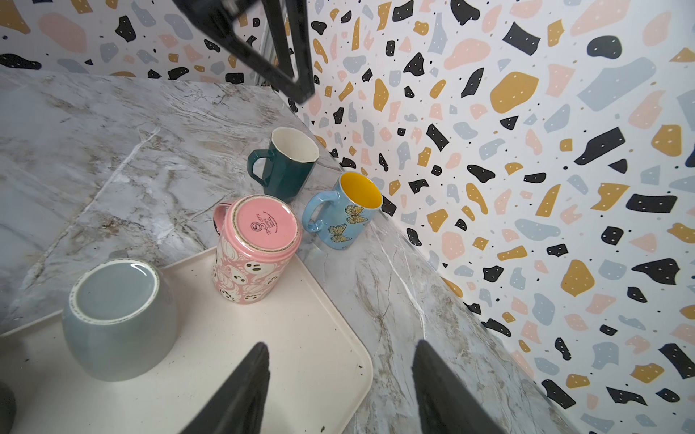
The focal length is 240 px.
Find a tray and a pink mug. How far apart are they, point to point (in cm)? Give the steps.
Tray: pixel (322, 369), depth ≈ 32.0 cm
Pink mug: pixel (259, 229), depth ≈ 26.7 cm
Offset across the image ≈ 18.6 cm
Depth offset = 32.0 - 26.7 = 5.3 cm
Straight-line distance = √(offset across the image² + depth offset²) = √(18.6² + 5.3²) = 19.3 cm
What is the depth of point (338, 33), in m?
0.58
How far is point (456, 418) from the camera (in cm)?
6.1
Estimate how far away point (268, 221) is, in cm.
28.0
